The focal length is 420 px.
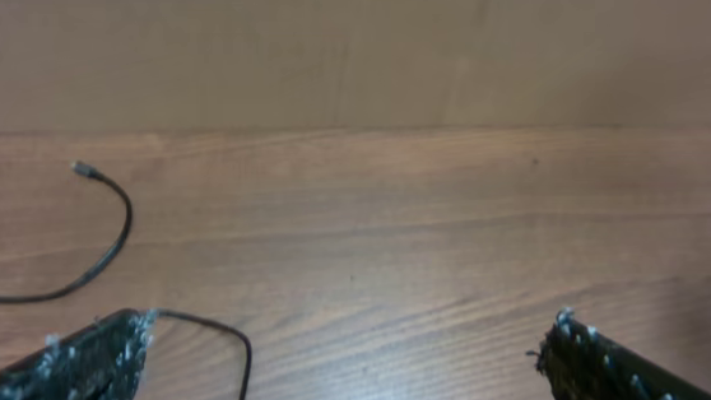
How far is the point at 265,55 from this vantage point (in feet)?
1.52

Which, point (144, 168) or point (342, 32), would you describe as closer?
point (342, 32)

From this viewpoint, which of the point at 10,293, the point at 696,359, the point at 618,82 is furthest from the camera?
the point at 618,82

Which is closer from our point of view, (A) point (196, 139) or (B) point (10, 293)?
(B) point (10, 293)

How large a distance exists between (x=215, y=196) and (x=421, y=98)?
290mm

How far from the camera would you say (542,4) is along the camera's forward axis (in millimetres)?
463

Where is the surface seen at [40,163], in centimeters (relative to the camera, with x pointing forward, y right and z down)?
(47.8, -37.1, -4.3)

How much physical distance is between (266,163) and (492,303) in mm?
311

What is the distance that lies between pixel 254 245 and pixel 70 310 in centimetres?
17.9

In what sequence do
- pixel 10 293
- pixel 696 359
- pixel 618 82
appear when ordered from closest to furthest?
pixel 10 293, pixel 696 359, pixel 618 82

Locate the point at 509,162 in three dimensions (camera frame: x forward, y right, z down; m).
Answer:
(0.576, 0.213, -0.053)

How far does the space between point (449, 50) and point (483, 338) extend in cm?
32.8

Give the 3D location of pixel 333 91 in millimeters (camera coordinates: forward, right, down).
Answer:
(518, -28, -137)

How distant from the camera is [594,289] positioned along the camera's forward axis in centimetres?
47.1

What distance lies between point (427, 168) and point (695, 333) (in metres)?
0.35

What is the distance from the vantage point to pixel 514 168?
22.39 inches

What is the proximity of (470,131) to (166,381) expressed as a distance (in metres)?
0.48

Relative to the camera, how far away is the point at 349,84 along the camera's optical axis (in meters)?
0.52

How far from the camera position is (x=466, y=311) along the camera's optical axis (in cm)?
43.7

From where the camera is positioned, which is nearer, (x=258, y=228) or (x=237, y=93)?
(x=258, y=228)

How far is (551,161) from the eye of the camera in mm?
586

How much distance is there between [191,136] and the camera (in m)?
0.53

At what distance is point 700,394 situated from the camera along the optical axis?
2.47 inches
